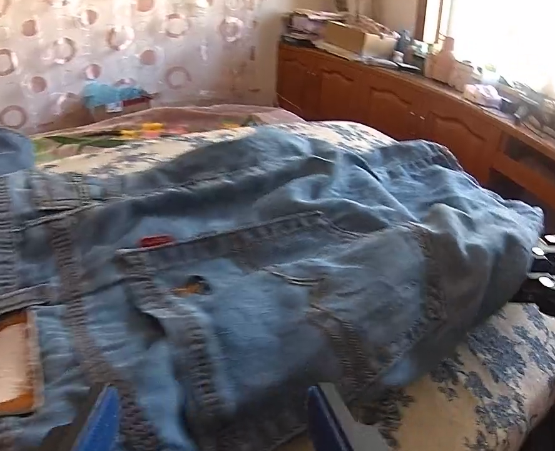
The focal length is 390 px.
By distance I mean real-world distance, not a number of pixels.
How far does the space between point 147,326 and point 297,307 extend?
71 mm

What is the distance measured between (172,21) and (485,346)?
2.11 m

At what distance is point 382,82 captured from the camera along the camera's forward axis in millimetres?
1663

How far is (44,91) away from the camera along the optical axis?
1.64m

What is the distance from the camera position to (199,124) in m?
1.35

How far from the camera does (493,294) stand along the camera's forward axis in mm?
210

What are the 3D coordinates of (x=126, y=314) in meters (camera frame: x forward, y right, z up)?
(0.173, -0.073, -0.042)

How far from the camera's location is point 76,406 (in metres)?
0.12

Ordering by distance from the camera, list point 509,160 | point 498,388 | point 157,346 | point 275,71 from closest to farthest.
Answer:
point 157,346
point 498,388
point 509,160
point 275,71

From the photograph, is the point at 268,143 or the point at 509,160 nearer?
the point at 268,143

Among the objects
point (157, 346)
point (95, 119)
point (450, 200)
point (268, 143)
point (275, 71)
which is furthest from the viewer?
point (275, 71)

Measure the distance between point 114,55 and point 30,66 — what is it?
44.6 cm

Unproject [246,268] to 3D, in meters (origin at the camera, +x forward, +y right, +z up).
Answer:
(0.217, -0.018, -0.024)

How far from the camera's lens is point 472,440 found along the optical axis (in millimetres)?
174

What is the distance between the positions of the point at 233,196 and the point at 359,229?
89mm

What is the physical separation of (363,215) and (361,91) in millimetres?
1697

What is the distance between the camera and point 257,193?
274 millimetres

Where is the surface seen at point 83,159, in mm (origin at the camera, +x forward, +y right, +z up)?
(414, -226, 86)

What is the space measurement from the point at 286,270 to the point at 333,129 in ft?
1.38

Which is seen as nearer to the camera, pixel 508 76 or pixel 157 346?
pixel 157 346

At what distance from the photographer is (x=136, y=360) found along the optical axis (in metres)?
0.14

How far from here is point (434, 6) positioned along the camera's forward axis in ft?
5.66

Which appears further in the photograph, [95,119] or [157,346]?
[95,119]
